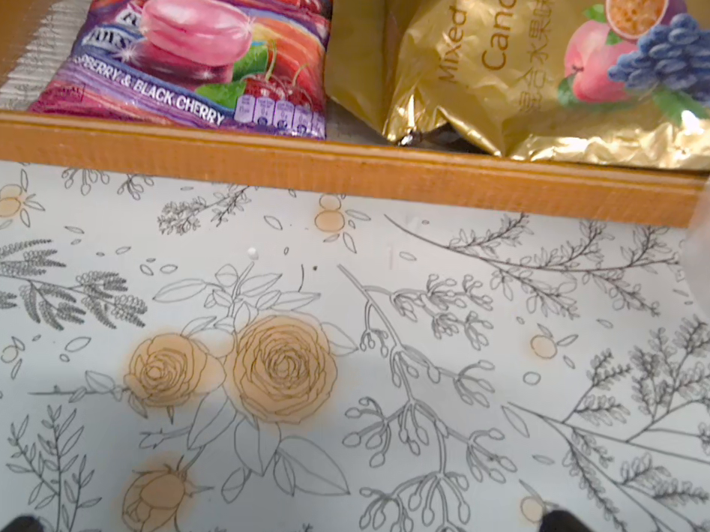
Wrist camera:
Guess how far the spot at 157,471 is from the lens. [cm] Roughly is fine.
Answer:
15 centimeters
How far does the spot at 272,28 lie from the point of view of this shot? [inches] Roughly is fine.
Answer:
9 inches
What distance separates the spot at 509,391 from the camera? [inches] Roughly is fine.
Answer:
7 inches
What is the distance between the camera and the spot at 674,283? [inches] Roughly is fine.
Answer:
9 inches
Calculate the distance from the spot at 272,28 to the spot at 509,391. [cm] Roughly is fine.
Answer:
17 centimeters
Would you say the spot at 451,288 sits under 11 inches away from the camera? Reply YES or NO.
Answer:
YES
